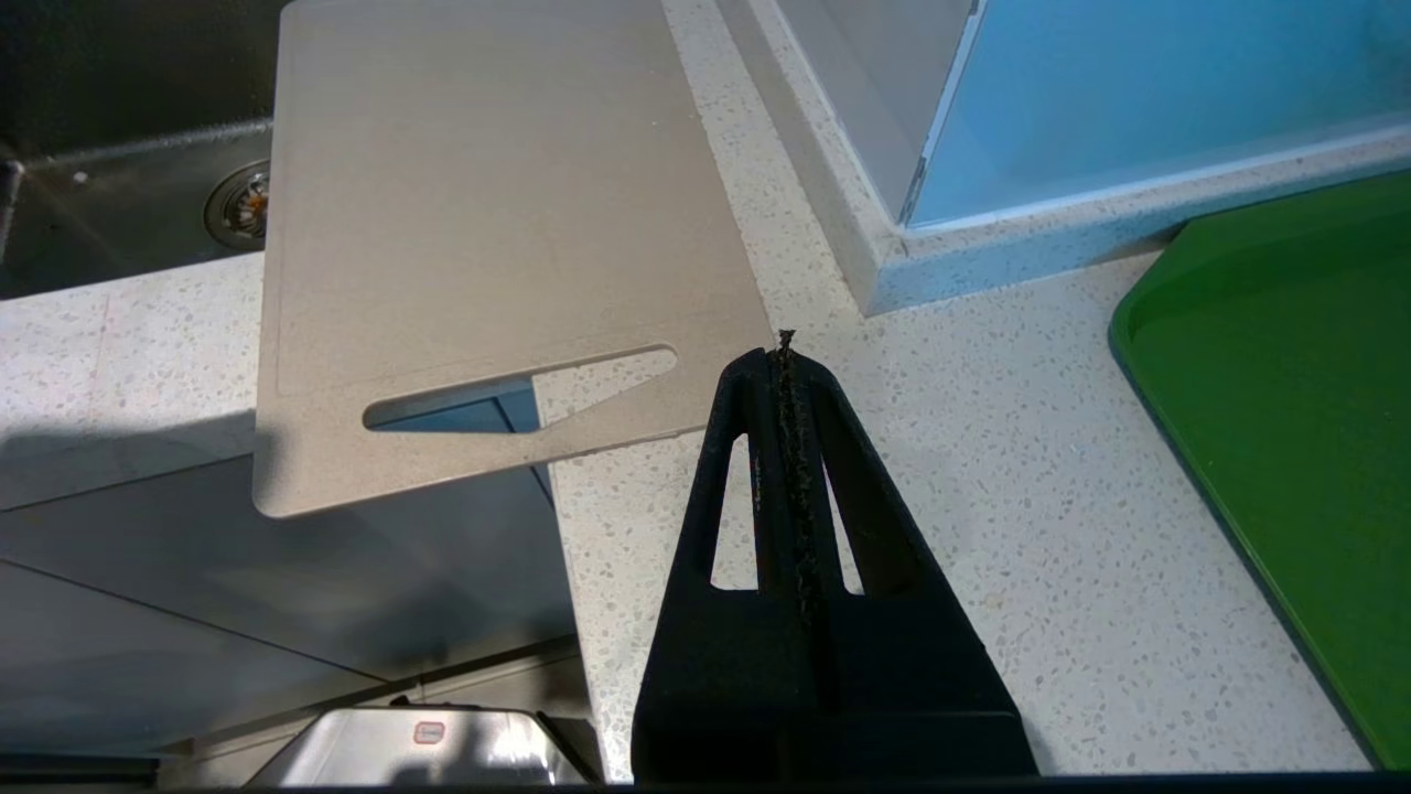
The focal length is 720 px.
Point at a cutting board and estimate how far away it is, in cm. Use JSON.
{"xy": [507, 246], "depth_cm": 38.9}
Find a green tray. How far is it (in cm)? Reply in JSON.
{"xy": [1261, 323], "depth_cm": 37.4}
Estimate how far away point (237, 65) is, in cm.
68.1
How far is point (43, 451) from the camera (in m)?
0.344
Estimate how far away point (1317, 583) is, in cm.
30.4
